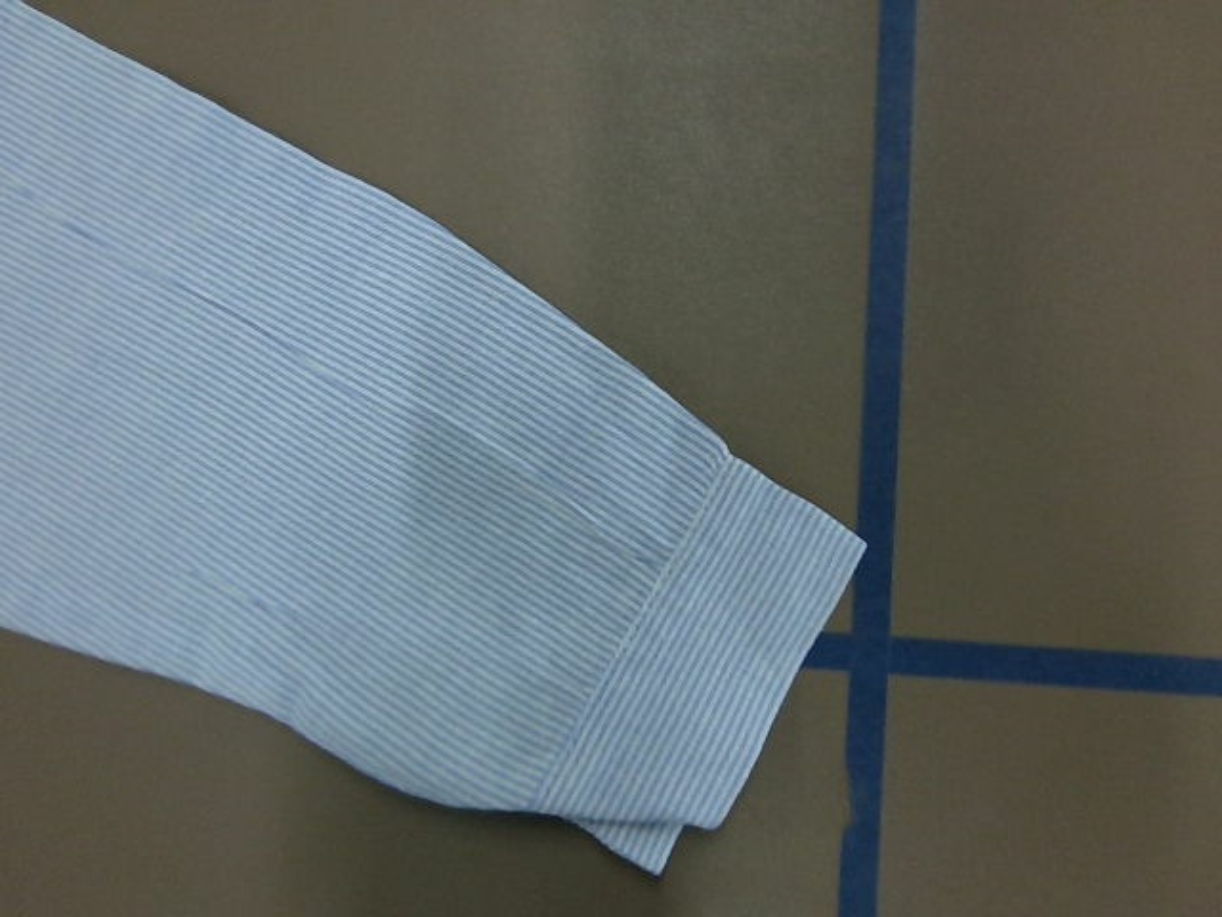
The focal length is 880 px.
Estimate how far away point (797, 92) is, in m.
0.24
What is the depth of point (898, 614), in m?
0.23
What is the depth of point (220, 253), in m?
0.25
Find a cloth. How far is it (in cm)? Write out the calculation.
Pixel: (333, 486)
Edge pixels: (215, 693), (453, 235)
Span in pixels = √((453 - 215)² + (693 - 235)²) = 516 px
Actual span ≈ 14.2 cm
Distance from the camera = focal length · actual span / span in pixels = 880 · 14.2 / 516 = 24.2 cm
